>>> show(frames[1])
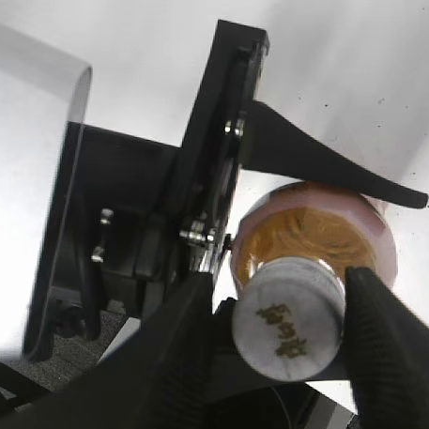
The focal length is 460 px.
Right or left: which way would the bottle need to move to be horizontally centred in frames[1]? left
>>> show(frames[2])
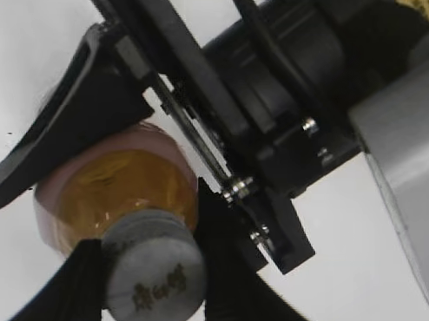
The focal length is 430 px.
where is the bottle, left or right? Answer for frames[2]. left
